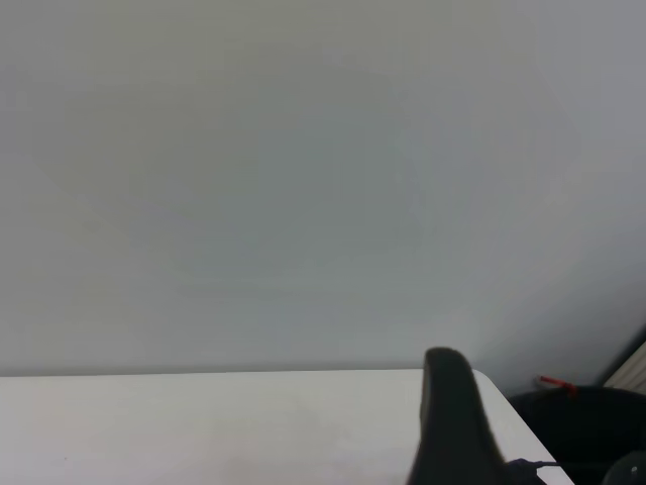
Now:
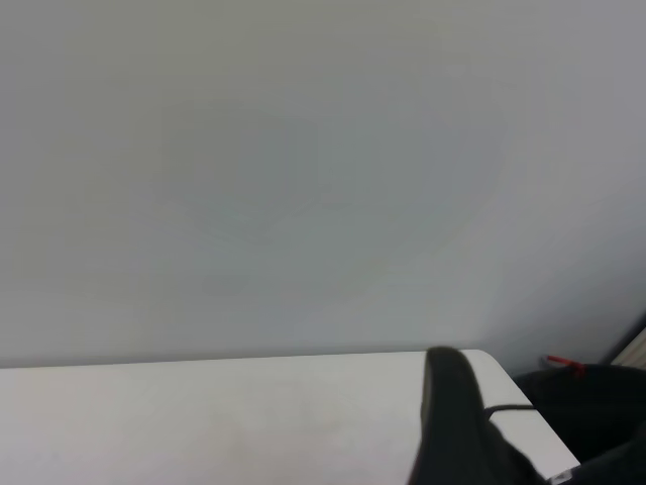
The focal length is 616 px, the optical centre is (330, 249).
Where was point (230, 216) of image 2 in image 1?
[237, 232]
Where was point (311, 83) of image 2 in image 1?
[316, 107]
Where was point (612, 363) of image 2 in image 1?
[604, 385]
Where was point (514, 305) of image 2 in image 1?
[508, 324]
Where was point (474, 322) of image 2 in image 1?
[469, 341]
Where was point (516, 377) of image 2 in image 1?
[510, 397]
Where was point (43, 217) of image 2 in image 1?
[60, 230]
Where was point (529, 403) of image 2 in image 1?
[523, 422]
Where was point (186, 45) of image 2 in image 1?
[201, 71]
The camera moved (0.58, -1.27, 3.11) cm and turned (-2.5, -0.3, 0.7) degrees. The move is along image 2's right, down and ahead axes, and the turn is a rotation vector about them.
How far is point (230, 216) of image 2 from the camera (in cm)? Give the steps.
In image 1: (237, 232)
Lens distortion: small
Without the rotation = (237, 232) rotated by (2.5, 0.3, -0.7) degrees = (240, 206)
Disparity in x = 240 − 230 = 10 px
Pixels from centre = 240 − 330 = -90 px
Depth = (focal length × move right − pixels from centre × move ahead) ÷ disparity = (616 × 0.58 − (-90) × 3.11) ÷ 10 = (357.28 − (-279.9)) ÷ 10 = 637.18 ÷ 10 = 63.7 cm
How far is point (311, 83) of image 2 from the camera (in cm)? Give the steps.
In image 1: (316, 107)
Lens distortion: small
Without the rotation = (316, 107) rotated by (2.5, 0.3, -0.7) degrees = (317, 79)
Disparity in x = 317 − 311 = 6 px, too small to triangulate
Depth ≈ 55.6 cm
